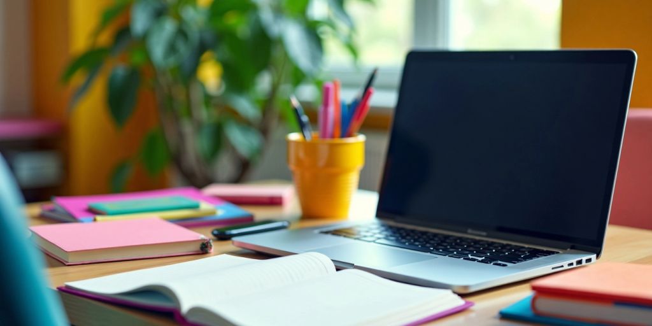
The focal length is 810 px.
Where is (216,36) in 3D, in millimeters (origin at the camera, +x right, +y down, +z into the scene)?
(-322, -370, 2359)

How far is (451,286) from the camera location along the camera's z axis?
2.44ft

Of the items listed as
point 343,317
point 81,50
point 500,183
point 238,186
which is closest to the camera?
point 343,317

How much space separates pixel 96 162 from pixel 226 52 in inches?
38.2

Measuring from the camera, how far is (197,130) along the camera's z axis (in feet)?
8.16

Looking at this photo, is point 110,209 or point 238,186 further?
point 238,186

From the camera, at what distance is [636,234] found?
1.05 meters

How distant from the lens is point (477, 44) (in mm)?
2615

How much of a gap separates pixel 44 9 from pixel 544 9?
188 cm

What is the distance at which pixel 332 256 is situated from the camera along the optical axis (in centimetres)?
89

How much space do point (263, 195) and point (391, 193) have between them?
27 centimetres

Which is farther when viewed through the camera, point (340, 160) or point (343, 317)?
point (340, 160)

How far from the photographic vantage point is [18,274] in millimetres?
409

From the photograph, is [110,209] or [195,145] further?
[195,145]

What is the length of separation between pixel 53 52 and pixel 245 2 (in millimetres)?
1132

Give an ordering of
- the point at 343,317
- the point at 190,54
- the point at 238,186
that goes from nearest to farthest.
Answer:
the point at 343,317
the point at 238,186
the point at 190,54

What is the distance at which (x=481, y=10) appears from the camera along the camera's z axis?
258cm

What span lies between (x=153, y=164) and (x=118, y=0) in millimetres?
539

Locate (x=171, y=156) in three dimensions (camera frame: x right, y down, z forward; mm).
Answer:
(-486, -19, 2535)

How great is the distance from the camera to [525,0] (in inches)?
96.3

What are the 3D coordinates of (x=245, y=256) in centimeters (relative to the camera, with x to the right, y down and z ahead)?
(-9, 11, 95)

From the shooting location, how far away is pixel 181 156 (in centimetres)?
250

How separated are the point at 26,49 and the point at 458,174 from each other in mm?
2541
